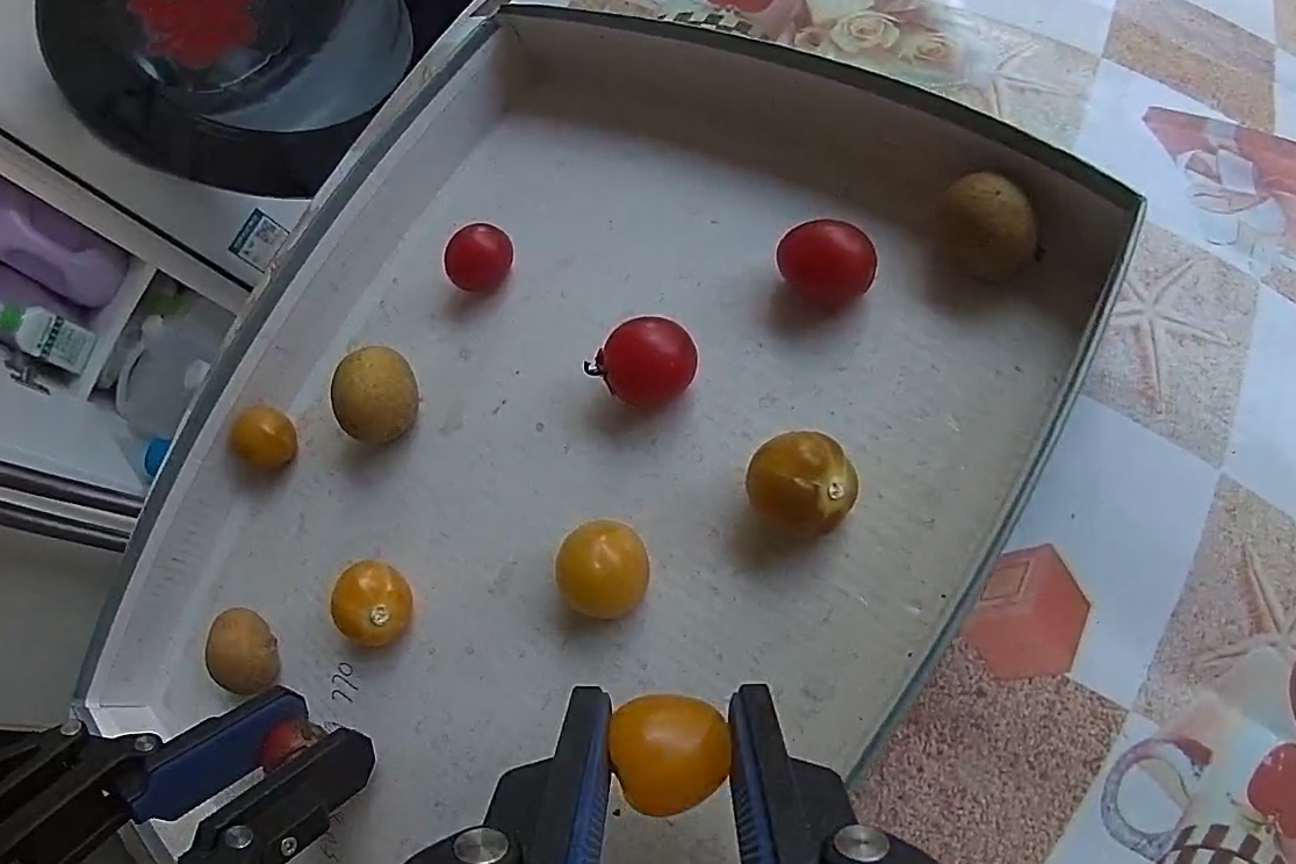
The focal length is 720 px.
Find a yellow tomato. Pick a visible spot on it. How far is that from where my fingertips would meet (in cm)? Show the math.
Where the fingertips would meet: pixel (671, 727), depth ≈ 12.9 cm
Yellow tomato: pixel (602, 568), depth ≈ 15.3 cm
Ahead = object depth - fingertip depth = 15.3 - 12.9 = 2.4 cm
Right of the fingertips ≈ -1.5 cm
Down from the fingertips ≈ -2.9 cm
Distance = √(ahead² + right² + down²) = √(2.4² + (-1.5)² + (-2.9)²) = 4.1 cm
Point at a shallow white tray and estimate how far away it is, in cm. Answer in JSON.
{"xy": [647, 159], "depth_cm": 19.6}
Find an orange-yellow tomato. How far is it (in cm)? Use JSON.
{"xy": [667, 746], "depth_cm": 11.2}
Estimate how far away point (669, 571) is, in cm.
16.7
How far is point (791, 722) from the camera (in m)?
0.153
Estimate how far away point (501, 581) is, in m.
0.178
